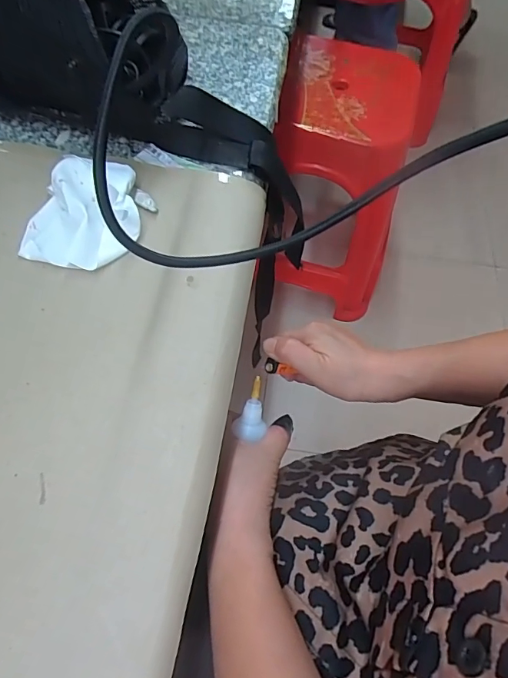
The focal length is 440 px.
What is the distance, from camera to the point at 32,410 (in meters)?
0.260

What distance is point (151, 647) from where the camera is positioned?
0.676 ft

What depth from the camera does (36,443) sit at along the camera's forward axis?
9.87 inches

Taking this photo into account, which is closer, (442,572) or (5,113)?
(442,572)

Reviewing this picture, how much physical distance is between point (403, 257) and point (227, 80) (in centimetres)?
94.7

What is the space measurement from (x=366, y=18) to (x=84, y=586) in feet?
4.235

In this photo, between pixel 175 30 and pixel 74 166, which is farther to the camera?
pixel 175 30

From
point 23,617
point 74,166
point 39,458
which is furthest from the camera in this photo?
point 74,166

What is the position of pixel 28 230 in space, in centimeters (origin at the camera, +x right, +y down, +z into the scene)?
(-16.3, -7.8, 32.1)

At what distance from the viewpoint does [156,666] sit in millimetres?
203

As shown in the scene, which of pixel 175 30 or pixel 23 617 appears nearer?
pixel 23 617

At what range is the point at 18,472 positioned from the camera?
0.244m

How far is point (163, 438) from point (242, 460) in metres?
0.111

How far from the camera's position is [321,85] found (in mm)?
843

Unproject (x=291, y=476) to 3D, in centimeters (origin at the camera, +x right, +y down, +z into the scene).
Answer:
(3.3, 12.2, 39.6)

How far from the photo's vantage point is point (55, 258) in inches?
11.95

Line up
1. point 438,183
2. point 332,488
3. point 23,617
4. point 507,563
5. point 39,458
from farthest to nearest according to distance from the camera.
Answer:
point 438,183 > point 332,488 > point 39,458 > point 23,617 > point 507,563

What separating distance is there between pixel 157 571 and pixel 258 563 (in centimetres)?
8.9

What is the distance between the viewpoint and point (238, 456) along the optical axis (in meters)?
0.352

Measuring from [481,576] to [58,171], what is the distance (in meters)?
0.342

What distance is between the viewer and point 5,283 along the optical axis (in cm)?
30.2

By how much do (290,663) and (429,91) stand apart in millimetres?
1614

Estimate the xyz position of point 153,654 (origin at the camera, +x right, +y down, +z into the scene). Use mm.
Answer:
(-46, 145, 205)
